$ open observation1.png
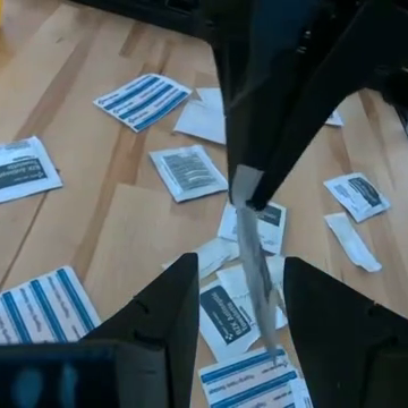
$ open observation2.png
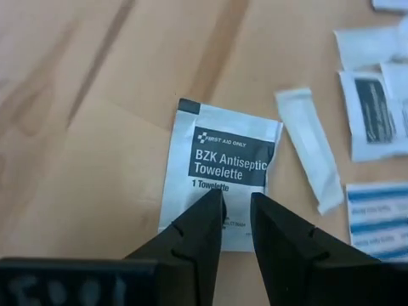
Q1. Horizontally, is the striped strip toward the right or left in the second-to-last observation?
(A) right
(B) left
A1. B

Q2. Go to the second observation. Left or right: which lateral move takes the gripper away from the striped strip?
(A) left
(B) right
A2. A

